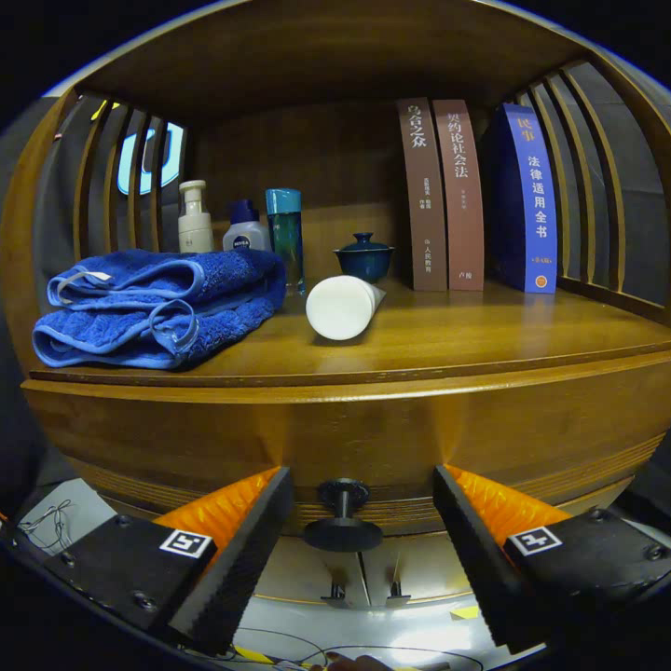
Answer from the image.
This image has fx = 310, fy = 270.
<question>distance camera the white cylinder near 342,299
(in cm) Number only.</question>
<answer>15.6</answer>
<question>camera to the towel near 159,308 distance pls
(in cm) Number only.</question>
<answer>12.5</answer>
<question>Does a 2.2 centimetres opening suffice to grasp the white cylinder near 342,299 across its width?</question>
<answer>Nope</answer>
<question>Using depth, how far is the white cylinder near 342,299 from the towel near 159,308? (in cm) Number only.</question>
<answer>9.5</answer>
